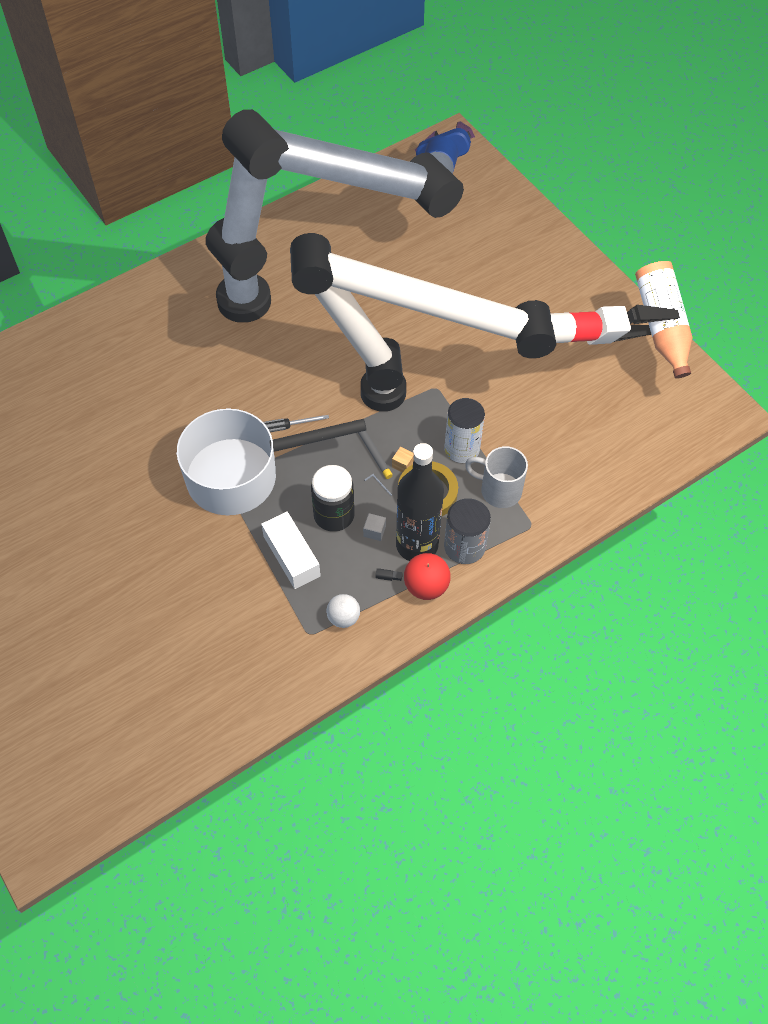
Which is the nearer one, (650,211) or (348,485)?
(348,485)

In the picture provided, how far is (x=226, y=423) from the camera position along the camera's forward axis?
2084mm

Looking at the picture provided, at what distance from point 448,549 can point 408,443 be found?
0.819 feet

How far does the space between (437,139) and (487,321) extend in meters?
0.509

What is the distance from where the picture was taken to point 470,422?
78.99 inches

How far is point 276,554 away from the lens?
78.22 inches

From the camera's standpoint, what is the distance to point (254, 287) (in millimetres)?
2235

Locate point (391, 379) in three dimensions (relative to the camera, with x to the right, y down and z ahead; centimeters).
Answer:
(1.4, -24.3, 208.7)

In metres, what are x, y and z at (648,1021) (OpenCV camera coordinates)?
(0.574, 1.105, 2.469)

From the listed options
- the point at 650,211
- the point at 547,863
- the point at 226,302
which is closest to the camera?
the point at 226,302

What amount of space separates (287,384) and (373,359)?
22.7 cm

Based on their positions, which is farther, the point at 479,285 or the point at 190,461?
the point at 479,285

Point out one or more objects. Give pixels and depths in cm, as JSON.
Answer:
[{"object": "marker", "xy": [375, 454], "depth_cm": 210.0}, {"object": "mug", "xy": [501, 469], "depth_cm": 208.0}]

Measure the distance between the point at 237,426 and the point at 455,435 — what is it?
40.2 cm

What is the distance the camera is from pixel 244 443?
212.2cm

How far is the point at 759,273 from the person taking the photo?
353.6 cm

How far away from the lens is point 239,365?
2220 mm

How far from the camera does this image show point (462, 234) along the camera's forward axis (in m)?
2.395
